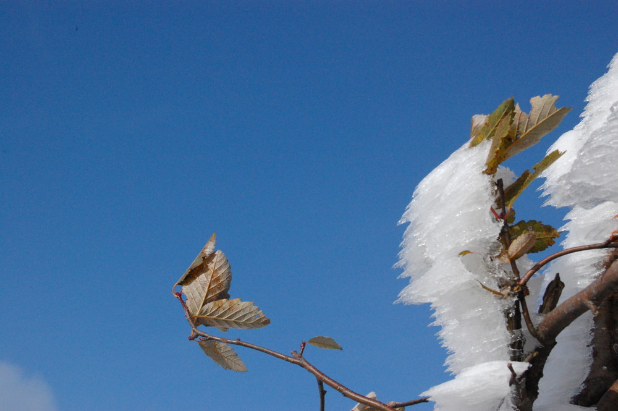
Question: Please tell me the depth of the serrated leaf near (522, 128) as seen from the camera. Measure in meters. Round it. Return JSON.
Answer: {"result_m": 0.45}

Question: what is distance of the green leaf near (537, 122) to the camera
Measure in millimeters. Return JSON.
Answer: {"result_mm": 452}

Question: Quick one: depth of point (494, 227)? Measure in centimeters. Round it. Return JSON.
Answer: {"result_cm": 44}

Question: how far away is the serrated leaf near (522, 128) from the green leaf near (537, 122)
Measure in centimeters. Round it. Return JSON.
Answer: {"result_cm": 1}

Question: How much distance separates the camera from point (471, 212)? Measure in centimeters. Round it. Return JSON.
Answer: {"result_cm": 44}

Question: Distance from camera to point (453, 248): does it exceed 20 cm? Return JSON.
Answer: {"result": true}

